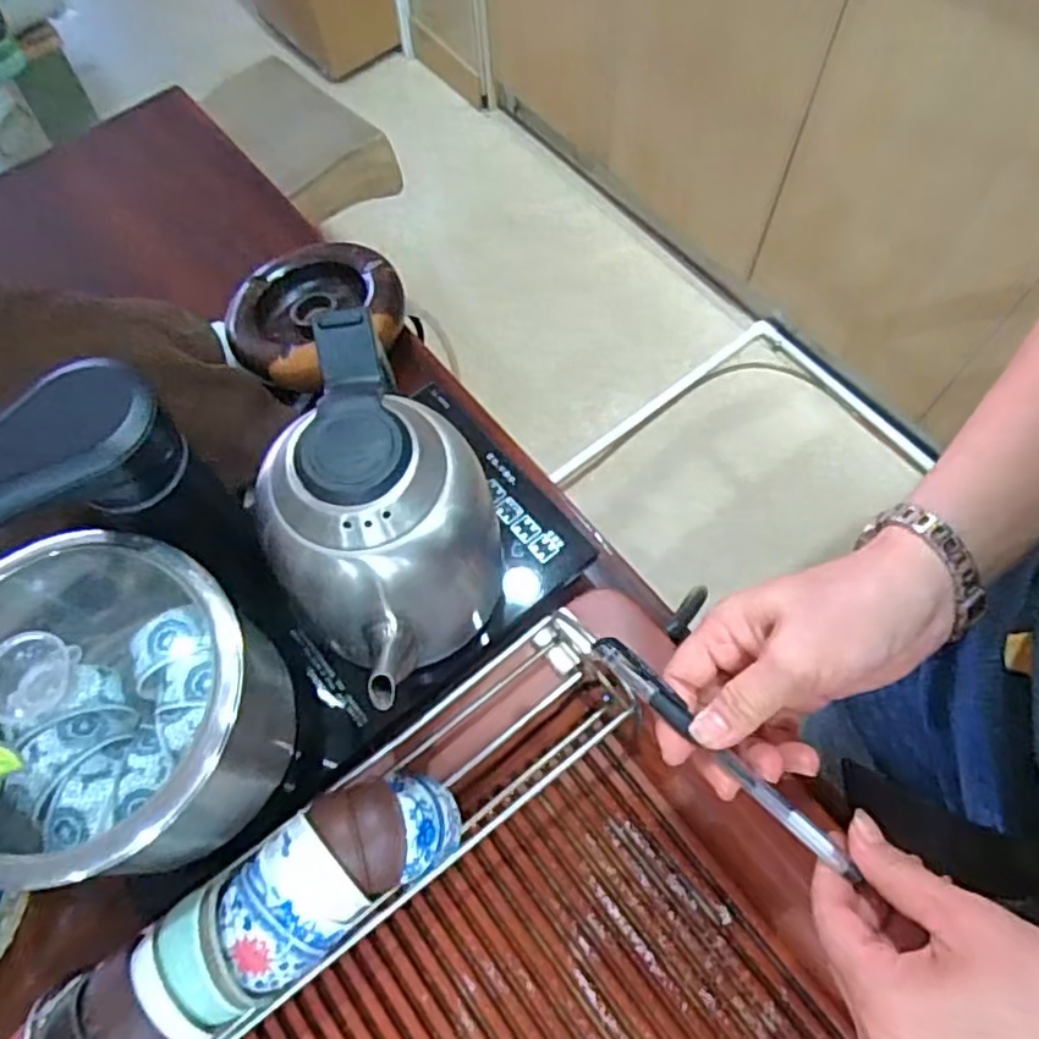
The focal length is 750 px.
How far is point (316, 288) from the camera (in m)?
0.627
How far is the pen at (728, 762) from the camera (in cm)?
33.9
